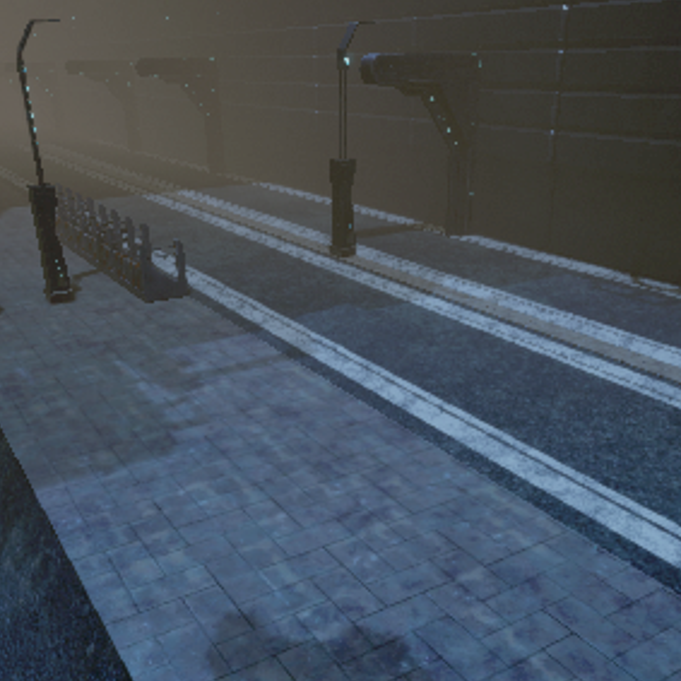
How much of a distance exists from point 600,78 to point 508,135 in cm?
327

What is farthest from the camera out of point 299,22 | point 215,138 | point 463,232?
point 215,138

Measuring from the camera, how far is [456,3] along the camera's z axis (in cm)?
2308

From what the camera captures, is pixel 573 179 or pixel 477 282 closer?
pixel 477 282

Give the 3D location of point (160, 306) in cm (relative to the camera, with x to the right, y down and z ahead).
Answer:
(-397, -64, 1716)

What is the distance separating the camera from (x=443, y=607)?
7.30 metres

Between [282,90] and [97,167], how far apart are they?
13.4 meters

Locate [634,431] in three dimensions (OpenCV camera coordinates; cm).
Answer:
(420, 136, 1093)

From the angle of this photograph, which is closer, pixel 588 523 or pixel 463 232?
pixel 588 523

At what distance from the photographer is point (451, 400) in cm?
1208

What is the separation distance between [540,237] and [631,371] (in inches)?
359

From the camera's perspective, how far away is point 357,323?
15.8 m

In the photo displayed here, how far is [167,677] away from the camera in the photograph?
21.2ft

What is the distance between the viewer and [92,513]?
9038mm

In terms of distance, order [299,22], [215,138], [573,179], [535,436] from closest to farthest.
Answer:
[535,436] < [573,179] < [299,22] < [215,138]

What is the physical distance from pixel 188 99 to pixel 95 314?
2646cm

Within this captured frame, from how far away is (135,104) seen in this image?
1854 inches

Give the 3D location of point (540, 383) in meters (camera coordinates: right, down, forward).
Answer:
(3.29, 0.78, 12.68)

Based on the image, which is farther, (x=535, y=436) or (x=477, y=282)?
(x=477, y=282)

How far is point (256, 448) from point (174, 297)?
26.2ft

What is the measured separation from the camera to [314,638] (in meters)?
6.89

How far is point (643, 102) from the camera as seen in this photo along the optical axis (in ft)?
59.3

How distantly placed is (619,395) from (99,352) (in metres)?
9.20
